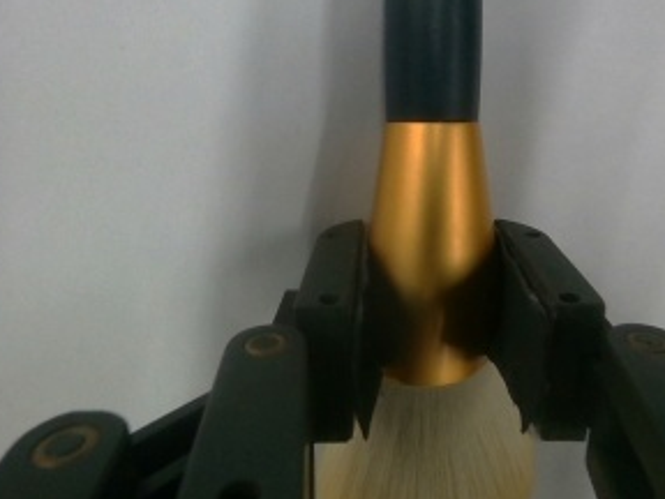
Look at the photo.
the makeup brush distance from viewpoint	3 inches.
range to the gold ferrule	3 inches.
